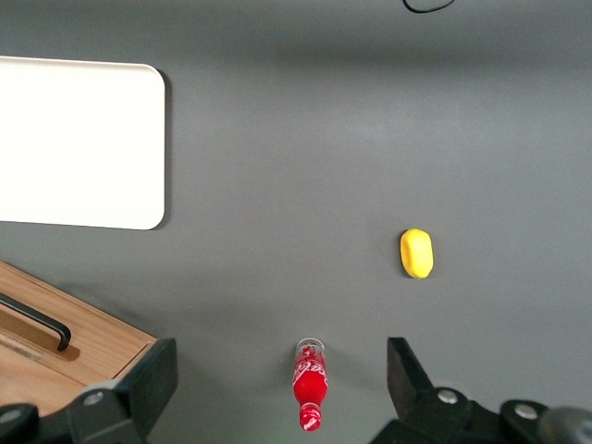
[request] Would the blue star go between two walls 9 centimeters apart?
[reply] I don't see any blue star in this image.
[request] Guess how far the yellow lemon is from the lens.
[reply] 56.2 centimeters
